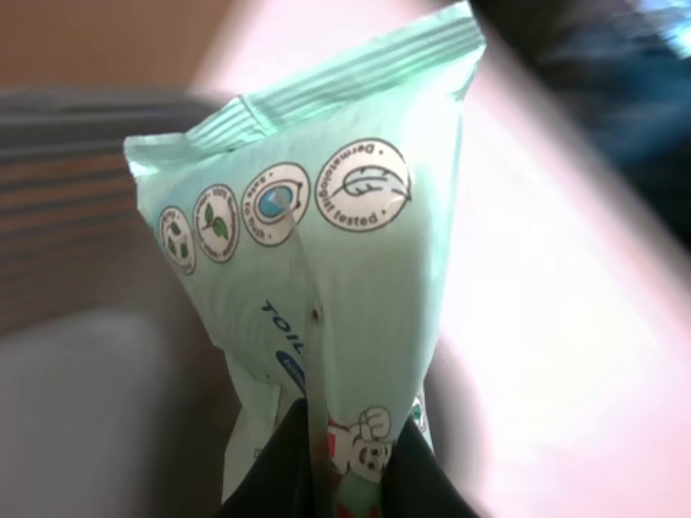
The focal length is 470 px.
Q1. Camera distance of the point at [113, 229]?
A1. 0.363 m

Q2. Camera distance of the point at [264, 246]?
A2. 0.095 m

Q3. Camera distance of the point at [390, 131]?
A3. 0.083 m

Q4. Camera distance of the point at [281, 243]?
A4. 0.092 m

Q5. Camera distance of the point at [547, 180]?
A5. 0.443 m

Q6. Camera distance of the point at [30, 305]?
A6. 0.372 m

